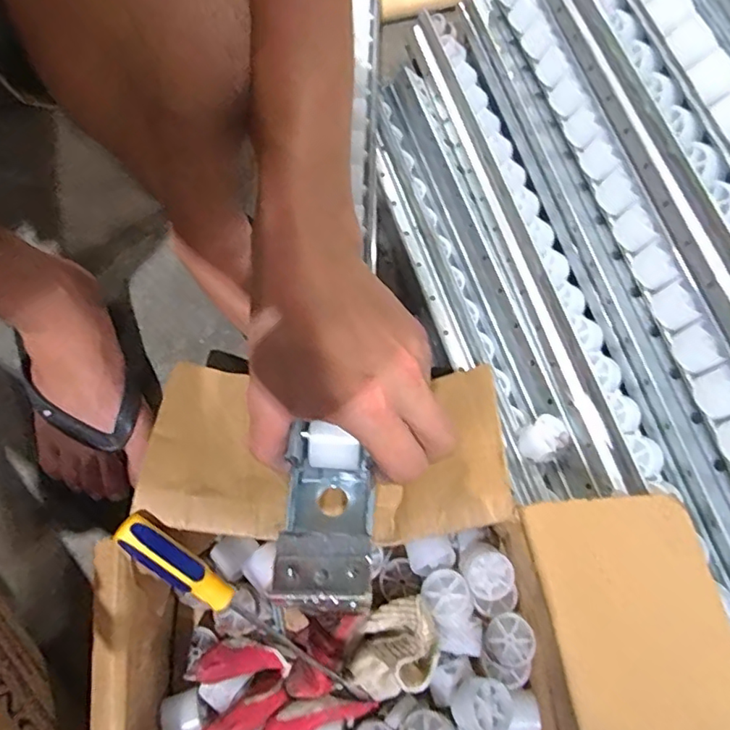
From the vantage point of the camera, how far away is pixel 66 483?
1.506ft

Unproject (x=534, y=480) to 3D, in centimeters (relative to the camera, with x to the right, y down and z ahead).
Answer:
(13.4, 9.2, 44.0)

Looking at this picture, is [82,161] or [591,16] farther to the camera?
[82,161]

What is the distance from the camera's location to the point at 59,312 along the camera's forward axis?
436 mm

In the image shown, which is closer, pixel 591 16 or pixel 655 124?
pixel 655 124

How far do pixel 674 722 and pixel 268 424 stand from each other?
0.29 m

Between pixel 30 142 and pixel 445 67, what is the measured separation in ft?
1.47

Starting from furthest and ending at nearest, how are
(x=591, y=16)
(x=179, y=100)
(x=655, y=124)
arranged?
(x=591, y=16), (x=655, y=124), (x=179, y=100)

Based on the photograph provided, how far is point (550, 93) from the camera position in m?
0.51

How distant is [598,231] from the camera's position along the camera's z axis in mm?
472

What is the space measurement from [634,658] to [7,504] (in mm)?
499

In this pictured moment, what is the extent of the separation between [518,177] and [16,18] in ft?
1.38

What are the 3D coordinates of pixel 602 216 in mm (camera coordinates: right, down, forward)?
(200, -125, 466)

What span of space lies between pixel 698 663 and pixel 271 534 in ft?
0.92

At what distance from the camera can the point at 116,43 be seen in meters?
0.21

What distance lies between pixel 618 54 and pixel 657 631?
431mm

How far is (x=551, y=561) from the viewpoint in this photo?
33.5cm

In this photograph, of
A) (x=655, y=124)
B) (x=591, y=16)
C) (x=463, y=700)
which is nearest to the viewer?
(x=463, y=700)

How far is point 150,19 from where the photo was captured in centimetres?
20.2

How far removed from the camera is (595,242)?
474 mm

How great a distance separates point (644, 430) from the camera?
0.44m

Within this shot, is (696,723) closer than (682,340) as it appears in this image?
Yes

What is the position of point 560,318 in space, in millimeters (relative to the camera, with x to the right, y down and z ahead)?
(163, -39, 462)
